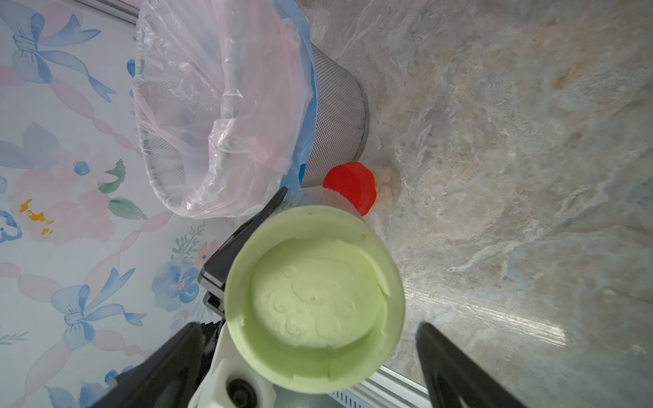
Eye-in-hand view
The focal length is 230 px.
For this image, determine the depth of the red lid near x=350, y=179. Around 11.5 inches.
How far should the jaws open to grab the pale green round screw lid near x=316, y=303? Close to 2.8 inches.
depth from camera for the pale green round screw lid near x=316, y=303 I'd say 3.8 inches.
